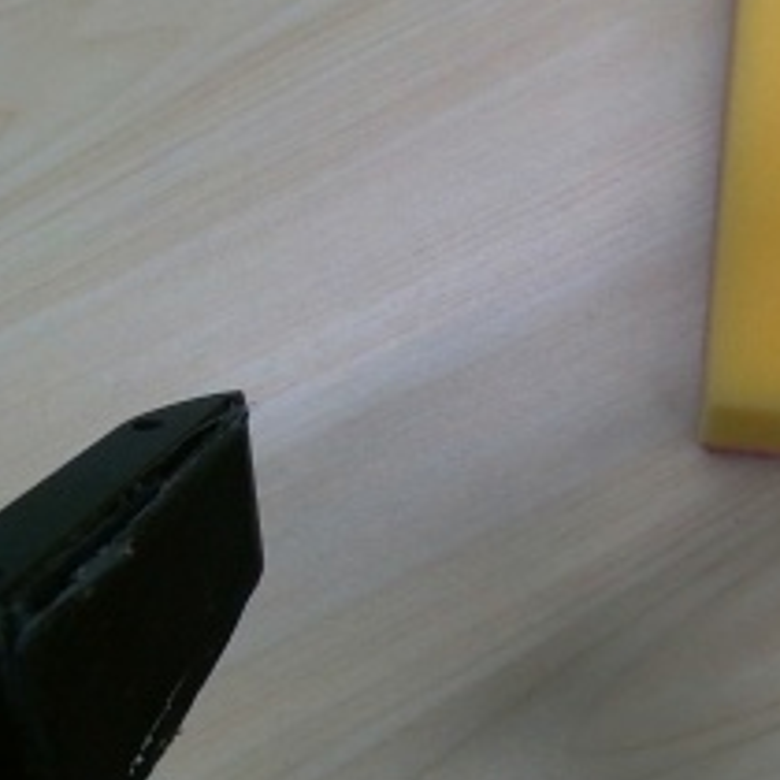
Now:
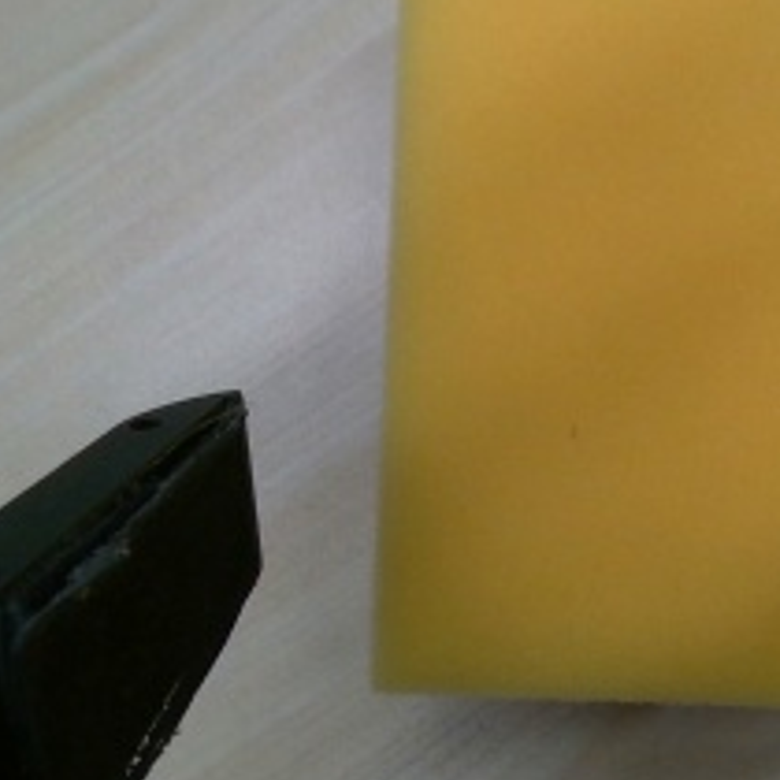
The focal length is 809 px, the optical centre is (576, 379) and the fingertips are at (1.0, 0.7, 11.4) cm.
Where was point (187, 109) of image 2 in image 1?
out of view
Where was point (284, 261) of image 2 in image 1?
[579, 114]
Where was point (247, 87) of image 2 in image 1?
out of view
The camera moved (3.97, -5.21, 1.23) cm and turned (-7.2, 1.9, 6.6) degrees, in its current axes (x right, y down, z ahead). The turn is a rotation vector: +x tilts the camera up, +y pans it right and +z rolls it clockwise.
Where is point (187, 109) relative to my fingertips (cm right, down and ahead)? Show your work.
Match in image 1: out of view, so can't triangulate
Depth: about 14.8 cm
Right of the camera = (x - centre x) * depth / focal length = (187 - 576) * 14.8 / 809 = -7.1 cm
Down from the camera = (y - centre y) * depth / focal length = (109 - 379) * 14.8 / 809 = -4.9 cm
Offset = (right, down, depth) - fingertips = (-7.1, -4.9, 14.8) - (1.0, 0.7, 11.4) = (-8.1, -5.6, 3.4) cm
Between the fingers? no
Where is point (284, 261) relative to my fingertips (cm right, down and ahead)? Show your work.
Match in image 1: (579, 114)
Lens distortion: small
Without the rotation = (579, 114) rotated by (7.2, -1.9, -6.6) degrees = (514, -1)
Shift in y = -1 - 261 = -262 px
Pixels from centre = -1 - 379 = -380 px
Depth = (focal length * move down - pixels from centre * move ahead) / shift = (809 * (-5.21) - (-380) * 1.23) / (-262) = (-4214.89 - (-467.4)) / (-262) = -3747.49 / (-262) = 14.3 cm
Right of the camera = (x - centre x) * depth / focal length = (284 - 576) * 14.3 / 809 = -5.2 cm
Down from the camera = (y - centre y) * depth / focal length = (261 - 379) * 14.3 / 809 = -2.1 cm
Offset = (right, down, depth) - fingertips = (-5.2, -2.1, 14.3) - (1.0, 0.7, 11.4) = (-6.2, -2.8, 2.9) cm
Between the fingers? no
